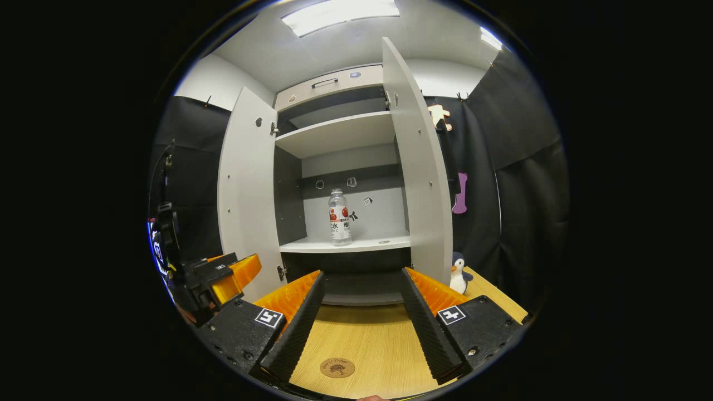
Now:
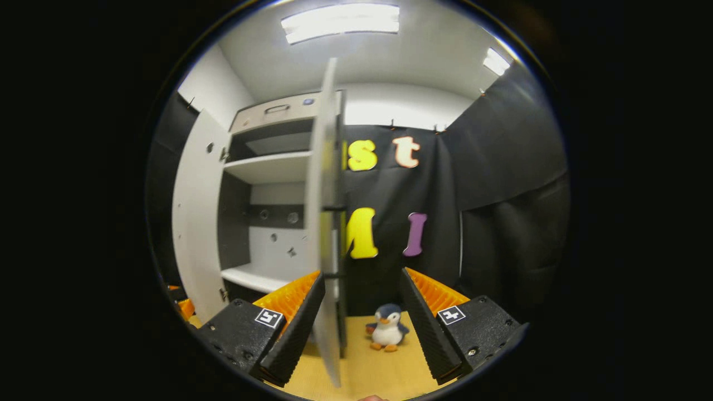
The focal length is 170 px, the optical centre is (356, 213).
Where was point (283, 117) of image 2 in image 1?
[333, 88]
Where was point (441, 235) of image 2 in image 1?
[482, 192]
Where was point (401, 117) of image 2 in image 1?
[426, 88]
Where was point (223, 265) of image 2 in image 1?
[281, 240]
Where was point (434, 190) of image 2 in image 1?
[469, 152]
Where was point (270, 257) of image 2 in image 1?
[329, 225]
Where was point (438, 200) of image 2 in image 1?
[475, 160]
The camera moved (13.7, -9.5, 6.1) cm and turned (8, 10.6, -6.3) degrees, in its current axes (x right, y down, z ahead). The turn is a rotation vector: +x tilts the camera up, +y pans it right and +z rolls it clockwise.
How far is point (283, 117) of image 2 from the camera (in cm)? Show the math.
Same point in image 1: (333, 88)
Lens distortion: too large to triangulate
Depth by eye ≈ 48.0 cm
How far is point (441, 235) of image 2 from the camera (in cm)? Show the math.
Same point in image 1: (482, 192)
Lens distortion: too large to triangulate
Depth by eye ≈ 93.5 cm
